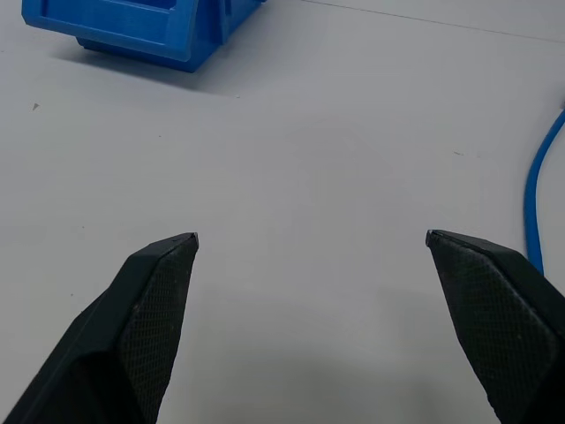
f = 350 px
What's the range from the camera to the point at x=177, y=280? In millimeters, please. 85
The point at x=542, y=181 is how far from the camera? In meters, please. 0.193
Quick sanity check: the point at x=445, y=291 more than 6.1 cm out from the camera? Yes.
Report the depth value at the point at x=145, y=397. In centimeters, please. 6.5
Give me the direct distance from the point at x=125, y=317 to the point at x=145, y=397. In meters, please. 0.017
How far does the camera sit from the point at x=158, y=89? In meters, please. 0.228
